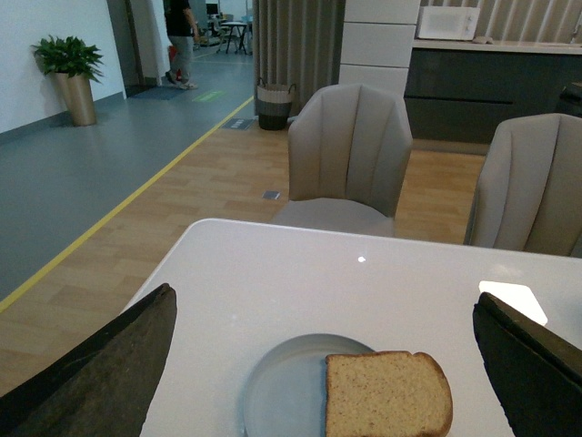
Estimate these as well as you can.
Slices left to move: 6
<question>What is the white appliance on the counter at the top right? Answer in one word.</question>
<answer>Microwave</answer>
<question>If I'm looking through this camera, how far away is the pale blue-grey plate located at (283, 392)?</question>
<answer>The camera is separated from the pale blue-grey plate located at (283, 392) by 45.1 centimeters.</answer>
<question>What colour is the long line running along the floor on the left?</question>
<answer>The line along the floor is yellow.</answer>
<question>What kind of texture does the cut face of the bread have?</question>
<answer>Speckled and grainy</answer>
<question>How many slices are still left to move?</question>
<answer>There are 6 slices left to move.</answer>
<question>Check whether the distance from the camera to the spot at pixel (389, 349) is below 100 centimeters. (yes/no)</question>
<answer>Yes.</answer>
